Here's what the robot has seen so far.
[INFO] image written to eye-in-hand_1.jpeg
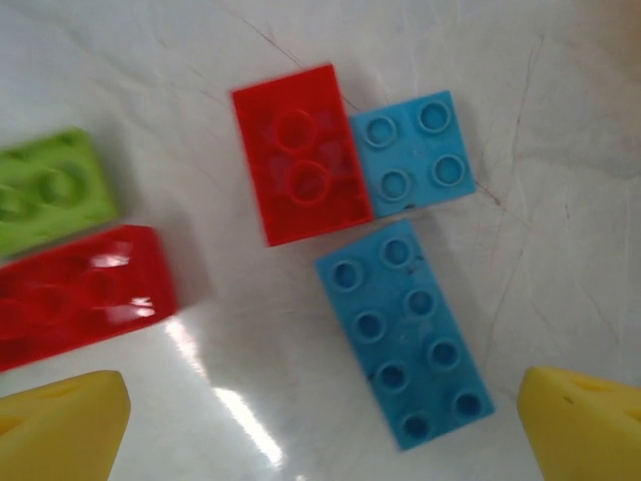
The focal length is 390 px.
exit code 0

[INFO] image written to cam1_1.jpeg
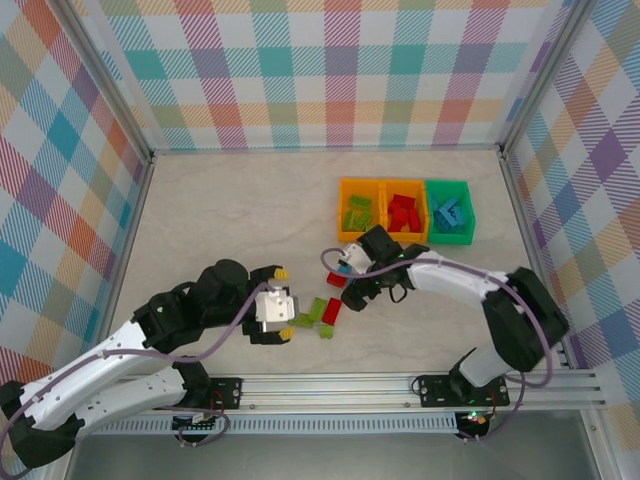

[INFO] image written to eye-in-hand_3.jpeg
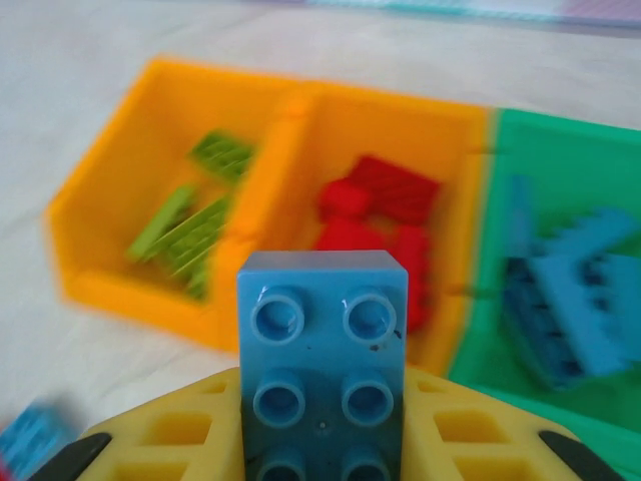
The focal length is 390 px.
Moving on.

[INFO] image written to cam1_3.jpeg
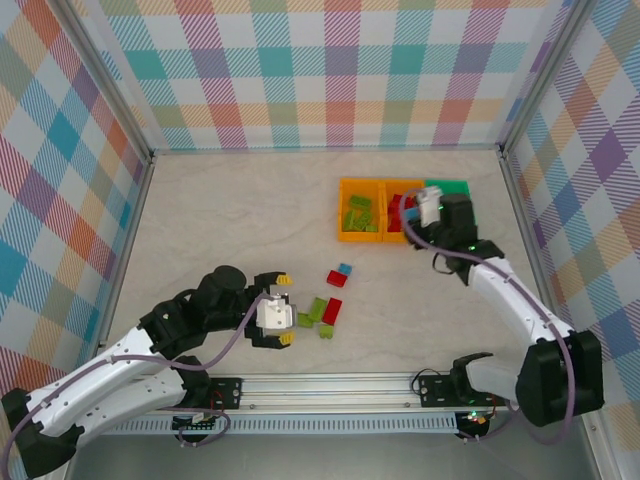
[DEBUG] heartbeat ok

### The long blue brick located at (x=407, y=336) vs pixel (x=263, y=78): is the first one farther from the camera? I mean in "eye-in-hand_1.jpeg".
No.

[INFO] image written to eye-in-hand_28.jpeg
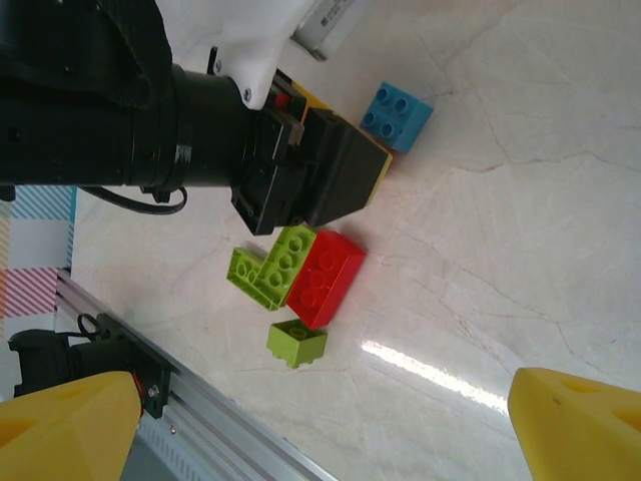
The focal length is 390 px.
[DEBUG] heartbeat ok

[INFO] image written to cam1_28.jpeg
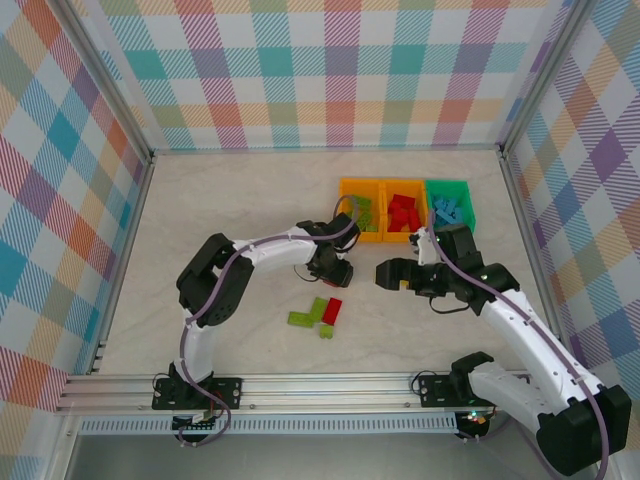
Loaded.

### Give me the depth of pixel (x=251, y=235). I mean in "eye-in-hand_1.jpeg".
Close to 13.9 centimetres.

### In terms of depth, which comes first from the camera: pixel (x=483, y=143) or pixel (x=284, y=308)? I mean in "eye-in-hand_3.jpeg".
Pixel (x=284, y=308).

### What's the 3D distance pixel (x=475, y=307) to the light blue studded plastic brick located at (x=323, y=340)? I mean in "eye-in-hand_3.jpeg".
Roughly 13.4 centimetres in a straight line.

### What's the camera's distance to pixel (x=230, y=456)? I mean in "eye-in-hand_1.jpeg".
13.9 centimetres from the camera.

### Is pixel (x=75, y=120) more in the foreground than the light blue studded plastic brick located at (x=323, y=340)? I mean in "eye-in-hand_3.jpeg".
No.

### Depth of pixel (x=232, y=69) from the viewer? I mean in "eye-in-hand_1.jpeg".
About 13.9 centimetres.

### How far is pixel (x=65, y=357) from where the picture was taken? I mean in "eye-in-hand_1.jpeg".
That's 14.3 centimetres.

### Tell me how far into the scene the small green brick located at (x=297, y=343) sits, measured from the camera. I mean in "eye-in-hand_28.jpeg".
That's 27.6 centimetres.

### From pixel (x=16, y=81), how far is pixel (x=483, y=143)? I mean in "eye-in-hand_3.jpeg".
Estimated: 45.9 centimetres.

